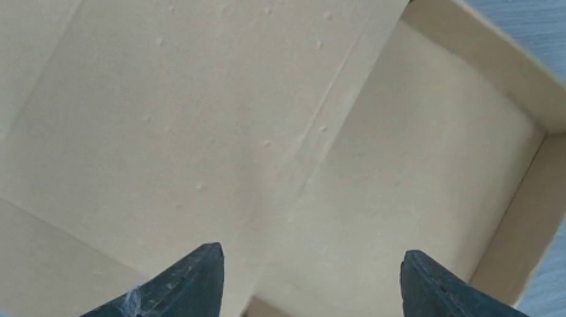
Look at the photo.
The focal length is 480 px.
Moving forward 8 centimeters along where it's aimed, does the hand stay short of the paper box near (462, 153)? Return a boolean. -> True
Does the paper box near (462, 153) lie on the left-hand or right-hand side of the gripper? -> Right
